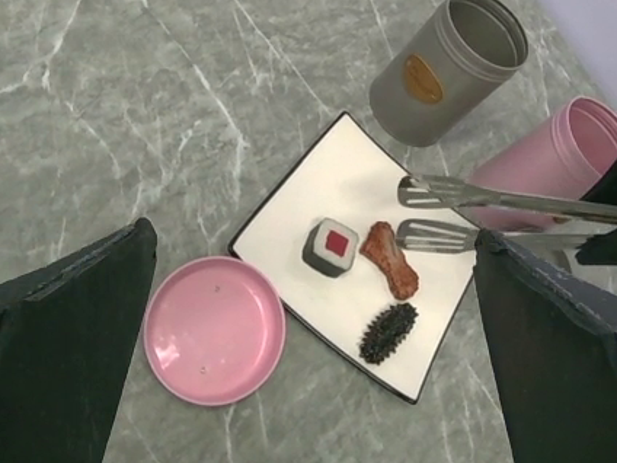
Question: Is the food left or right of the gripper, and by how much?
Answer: right 5.4 centimetres

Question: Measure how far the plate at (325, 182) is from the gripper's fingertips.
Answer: 42.4 centimetres

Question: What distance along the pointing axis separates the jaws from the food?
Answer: 21.1 centimetres

